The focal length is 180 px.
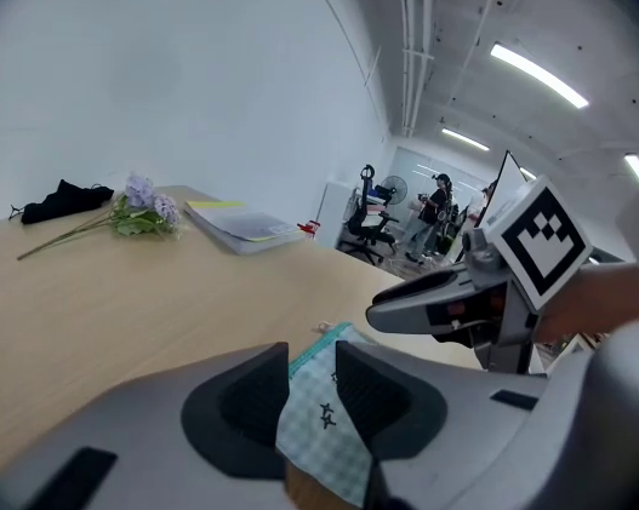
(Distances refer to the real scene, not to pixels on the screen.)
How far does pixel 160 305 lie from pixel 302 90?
1.376 m

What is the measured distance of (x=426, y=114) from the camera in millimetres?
3503

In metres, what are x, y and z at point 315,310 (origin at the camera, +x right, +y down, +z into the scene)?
(-0.004, 0.073, 0.233)

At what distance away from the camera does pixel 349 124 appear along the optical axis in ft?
5.942

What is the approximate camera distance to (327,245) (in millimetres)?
2241

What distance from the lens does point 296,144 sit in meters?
1.176

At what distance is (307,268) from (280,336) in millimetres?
159

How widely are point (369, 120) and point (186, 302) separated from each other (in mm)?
3086

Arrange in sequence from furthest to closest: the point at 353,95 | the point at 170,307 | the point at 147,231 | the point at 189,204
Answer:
the point at 353,95 → the point at 189,204 → the point at 147,231 → the point at 170,307

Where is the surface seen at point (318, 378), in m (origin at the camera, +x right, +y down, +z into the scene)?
(0.000, 0.099, 0.130)

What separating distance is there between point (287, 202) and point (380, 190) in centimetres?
274.2

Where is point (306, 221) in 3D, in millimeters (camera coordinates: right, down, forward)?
(-137, -354, 1878)

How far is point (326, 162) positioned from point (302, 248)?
162.9cm

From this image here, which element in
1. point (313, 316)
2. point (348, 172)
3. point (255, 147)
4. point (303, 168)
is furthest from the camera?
point (348, 172)

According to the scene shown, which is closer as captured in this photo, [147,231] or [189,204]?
[147,231]

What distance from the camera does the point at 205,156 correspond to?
0.637 meters

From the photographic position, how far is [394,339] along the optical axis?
0.223 metres

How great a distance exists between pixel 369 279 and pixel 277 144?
104.0 cm

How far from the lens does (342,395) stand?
86 mm

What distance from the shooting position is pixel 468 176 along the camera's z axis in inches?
155.05

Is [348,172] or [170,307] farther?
[348,172]

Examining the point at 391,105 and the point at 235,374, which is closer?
the point at 235,374

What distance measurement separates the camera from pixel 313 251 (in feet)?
1.309
